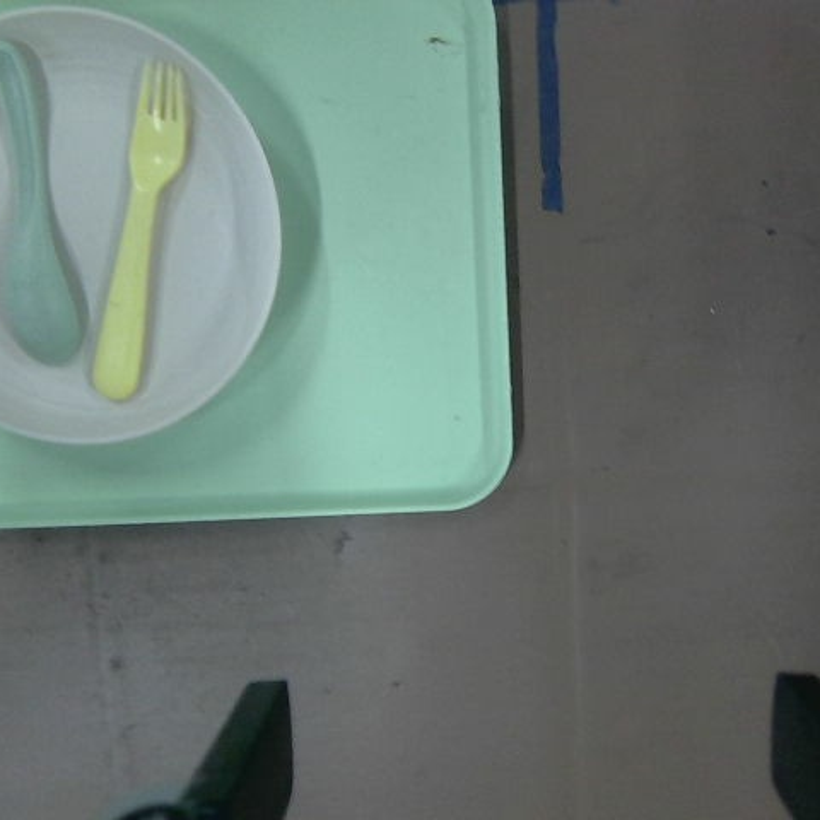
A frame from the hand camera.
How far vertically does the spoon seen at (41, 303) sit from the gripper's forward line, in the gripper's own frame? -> The tool-frame vertical offset from the gripper line to the spoon comes out to 87 millimetres up.
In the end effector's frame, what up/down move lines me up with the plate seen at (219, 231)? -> For the arm to point straight at the plate seen at (219, 231), its up/down shift in the tool frame is 122 millimetres up.
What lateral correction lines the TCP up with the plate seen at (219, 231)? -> The left/right gap between the gripper fingers and the plate seen at (219, 231) measures 136 millimetres left.
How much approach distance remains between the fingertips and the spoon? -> The approach depth from the fingertips to the spoon is about 239 millimetres.
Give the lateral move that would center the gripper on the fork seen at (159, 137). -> To be in line with the fork seen at (159, 137), the fingertips should slide 160 millimetres left.
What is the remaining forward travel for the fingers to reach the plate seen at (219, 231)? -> The plate seen at (219, 231) lies ahead of the gripper tips, along the gripper axis, by 242 millimetres.
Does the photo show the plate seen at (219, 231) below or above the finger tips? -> The plate seen at (219, 231) appears above the finger tips in the photo.
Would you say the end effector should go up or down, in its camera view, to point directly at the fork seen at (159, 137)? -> In the wrist camera frame, the gripper points at the fork seen at (159, 137) by going up.
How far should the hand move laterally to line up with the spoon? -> For the fingers to line up with the spoon, the hand should shift 225 millimetres left.
